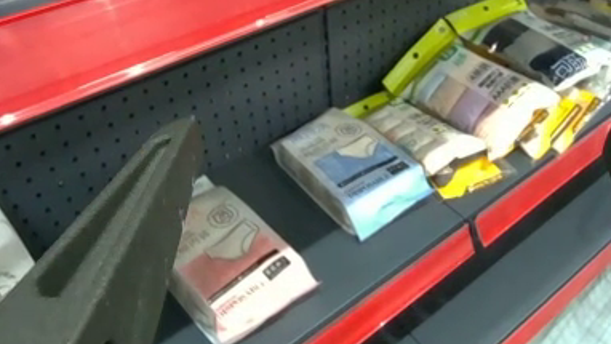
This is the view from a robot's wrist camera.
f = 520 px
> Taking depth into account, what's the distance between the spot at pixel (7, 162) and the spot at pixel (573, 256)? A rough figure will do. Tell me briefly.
I get 40 inches.
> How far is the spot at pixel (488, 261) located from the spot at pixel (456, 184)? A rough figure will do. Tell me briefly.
Close to 18 inches.
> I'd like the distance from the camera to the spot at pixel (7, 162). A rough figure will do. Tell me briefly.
Its depth is about 25 inches.
